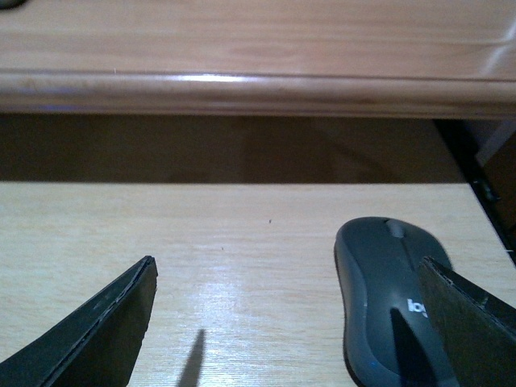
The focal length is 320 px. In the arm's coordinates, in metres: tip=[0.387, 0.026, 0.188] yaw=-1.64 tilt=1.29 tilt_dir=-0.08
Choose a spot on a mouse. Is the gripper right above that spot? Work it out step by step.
Mouse: at (393, 346)
Spot straight below the gripper: (266, 355)
Offset right in the picture ≈ 0.051 m
Offset up in the picture ≈ -0.006 m (measured in the arm's xy plane; from this camera angle, the point appears above the landing spot)
Picture right, in the arm's axes = (cos(yaw), sin(yaw)) = (cos(-1.64), sin(-1.64)) = (-0.069, -0.998)
Picture up, in the arm's axes = (-sin(yaw), cos(yaw)) = (0.998, -0.069)
Move = offset right × picture right + offset up × picture up = 0.051 × (-0.069, -0.998) + (-0.006) × (0.998, -0.069) = (-0.010, -0.050) m
Target = tip + move = (0.387, 0.026) + (-0.010, -0.050) = (0.377, -0.024) m
Distance to move = √((-0.010)² + (-0.050)²) = 0.051 m
Lined up (within 0.02 m)? 0.051 ≥ 0.02, so no
